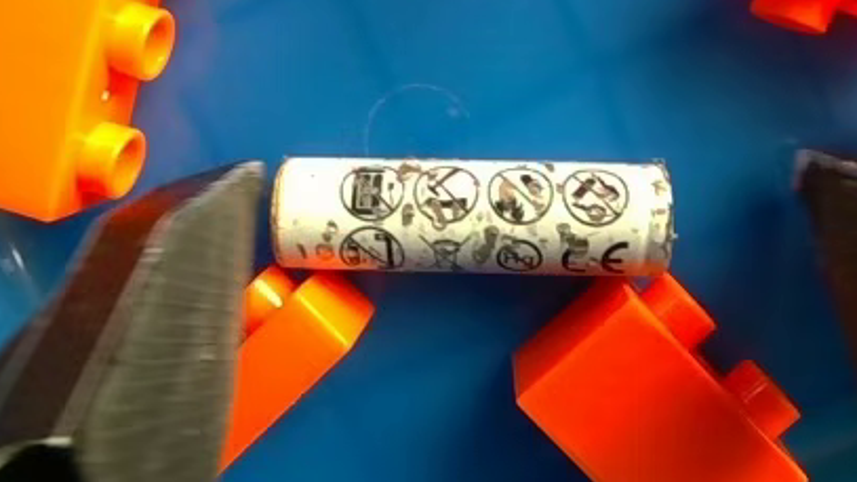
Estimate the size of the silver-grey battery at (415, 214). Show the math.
True size ≈ 4.7 cm
Opposite edges: (270, 212), (672, 220)
Size in pixels = √((672 - 270)² + (220 - 212)²) = 402 px
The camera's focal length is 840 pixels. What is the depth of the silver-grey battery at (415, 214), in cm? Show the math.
Distance = focal length · true size / size in pixels = 840 · 4.7 / 402 = 9.8 cm
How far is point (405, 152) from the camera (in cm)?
10.9
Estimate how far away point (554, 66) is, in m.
0.11
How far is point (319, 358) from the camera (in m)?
0.10
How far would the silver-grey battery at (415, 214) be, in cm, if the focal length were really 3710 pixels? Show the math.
Distance = focal length · true size / size in pixels = 3710 · 4.7 / 402 = 43.4 cm
